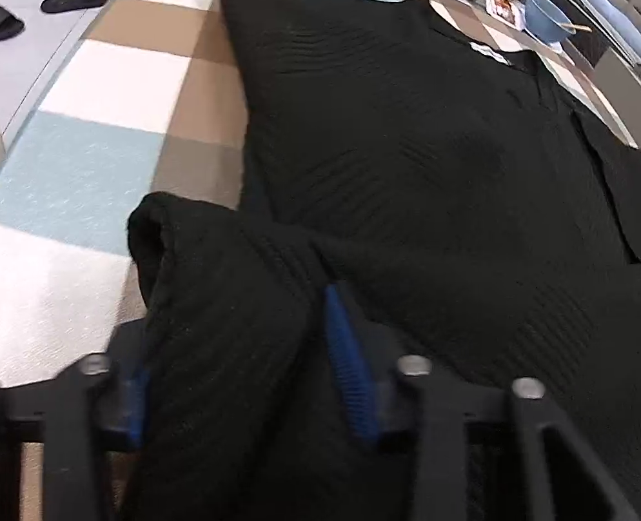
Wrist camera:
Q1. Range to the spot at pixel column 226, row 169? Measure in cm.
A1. 16.6 cm, roughly.

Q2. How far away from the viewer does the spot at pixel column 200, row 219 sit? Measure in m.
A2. About 0.127 m.

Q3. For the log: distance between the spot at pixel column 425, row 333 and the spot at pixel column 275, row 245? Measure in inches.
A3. Approximately 2.7 in.

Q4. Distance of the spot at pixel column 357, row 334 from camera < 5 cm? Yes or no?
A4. No.

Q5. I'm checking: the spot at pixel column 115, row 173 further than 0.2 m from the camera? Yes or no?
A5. No.

